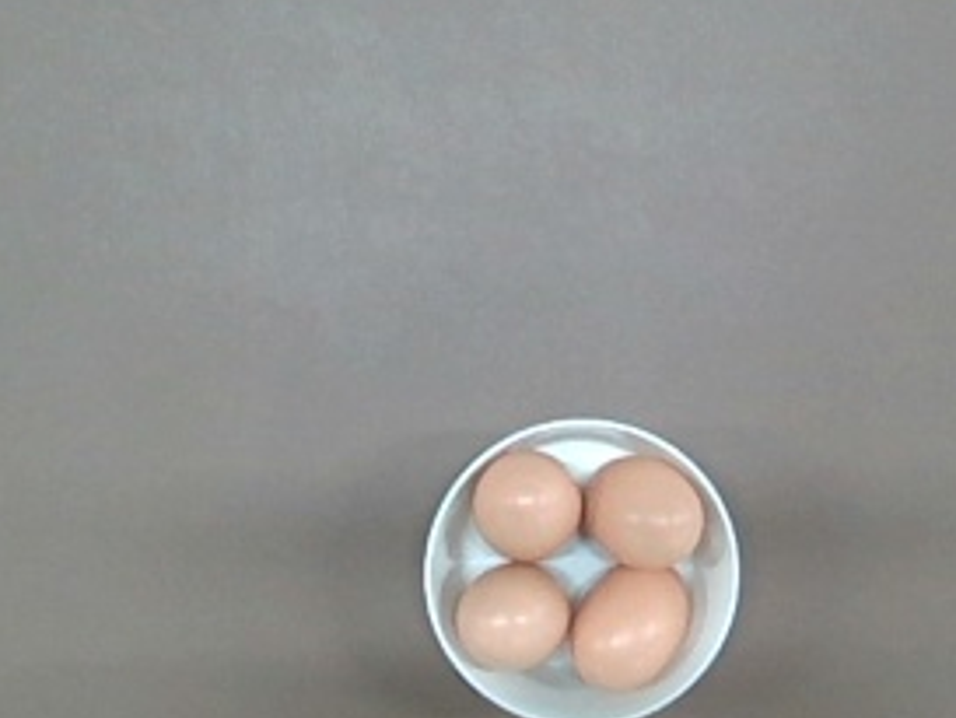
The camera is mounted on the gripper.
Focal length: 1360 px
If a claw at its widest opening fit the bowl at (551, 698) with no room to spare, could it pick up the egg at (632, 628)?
Yes.
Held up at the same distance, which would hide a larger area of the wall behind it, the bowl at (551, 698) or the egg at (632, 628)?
The bowl.
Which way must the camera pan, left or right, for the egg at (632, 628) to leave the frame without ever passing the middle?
Left.
